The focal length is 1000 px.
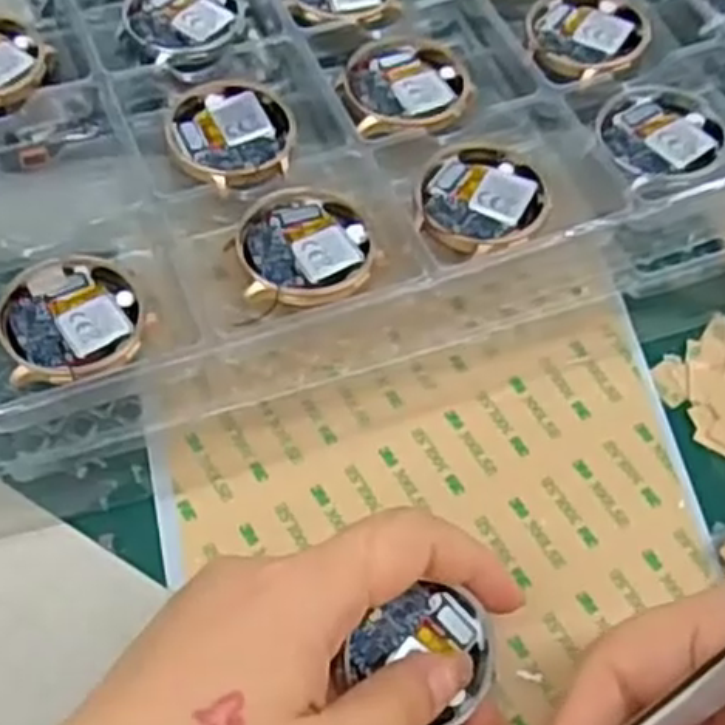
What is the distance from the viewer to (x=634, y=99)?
372 millimetres

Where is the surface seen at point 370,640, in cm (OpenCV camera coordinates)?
(0.2, 7.4, 26.3)

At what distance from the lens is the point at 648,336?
358mm

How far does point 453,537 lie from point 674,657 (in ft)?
0.202

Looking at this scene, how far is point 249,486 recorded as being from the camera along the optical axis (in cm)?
31.3

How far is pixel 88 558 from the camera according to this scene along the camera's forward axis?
0.295 meters

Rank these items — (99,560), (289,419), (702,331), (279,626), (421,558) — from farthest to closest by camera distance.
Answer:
(702,331)
(289,419)
(99,560)
(421,558)
(279,626)

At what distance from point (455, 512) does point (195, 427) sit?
0.087 metres

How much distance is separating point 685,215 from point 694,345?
0.048 meters

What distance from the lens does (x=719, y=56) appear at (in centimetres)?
39.0

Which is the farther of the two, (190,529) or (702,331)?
(702,331)

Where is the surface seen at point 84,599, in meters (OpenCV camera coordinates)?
(-0.083, 0.070, 0.289)

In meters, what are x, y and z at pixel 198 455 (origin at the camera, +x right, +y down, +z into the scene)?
(-0.052, 0.030, 0.314)

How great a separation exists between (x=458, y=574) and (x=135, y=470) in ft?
0.364

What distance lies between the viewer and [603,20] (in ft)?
1.303

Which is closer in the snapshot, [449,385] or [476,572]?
[476,572]

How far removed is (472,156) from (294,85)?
0.233ft

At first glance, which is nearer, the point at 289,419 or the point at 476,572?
the point at 476,572

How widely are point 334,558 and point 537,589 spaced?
0.305 feet

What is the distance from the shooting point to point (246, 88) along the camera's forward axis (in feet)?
1.198

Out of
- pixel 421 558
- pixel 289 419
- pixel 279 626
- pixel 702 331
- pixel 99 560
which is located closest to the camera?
pixel 279 626

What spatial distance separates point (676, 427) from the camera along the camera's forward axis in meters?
0.341

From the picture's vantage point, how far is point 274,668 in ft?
0.717
